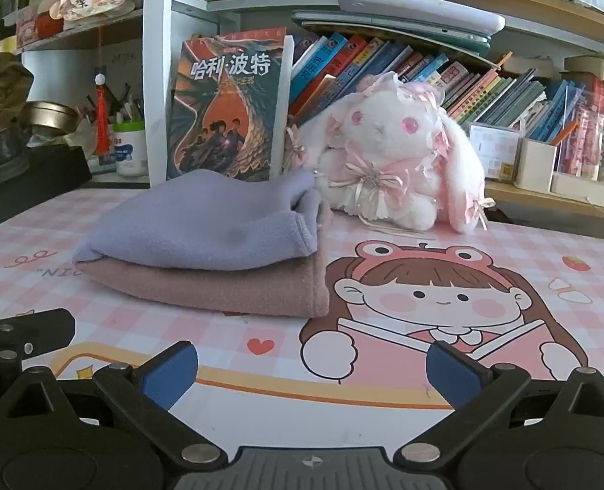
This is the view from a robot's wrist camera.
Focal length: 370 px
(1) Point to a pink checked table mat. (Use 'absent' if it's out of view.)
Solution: x=572, y=273
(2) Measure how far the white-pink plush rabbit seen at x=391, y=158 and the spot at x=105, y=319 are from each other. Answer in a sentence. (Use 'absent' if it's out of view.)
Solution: The estimated distance from the spot at x=105, y=319 to the white-pink plush rabbit seen at x=391, y=158 is 318mm.
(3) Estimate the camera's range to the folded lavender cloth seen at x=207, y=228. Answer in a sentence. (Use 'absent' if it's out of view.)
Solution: Relative to the camera, the folded lavender cloth seen at x=207, y=228 sits at a depth of 259mm.
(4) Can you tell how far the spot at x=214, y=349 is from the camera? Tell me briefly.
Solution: From the lens, the spot at x=214, y=349 is about 218mm away.
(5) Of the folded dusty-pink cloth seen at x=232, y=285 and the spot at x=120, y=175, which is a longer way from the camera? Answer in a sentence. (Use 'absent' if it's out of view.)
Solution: Depth comparison of the folded dusty-pink cloth seen at x=232, y=285 and the spot at x=120, y=175: the farther is the spot at x=120, y=175.
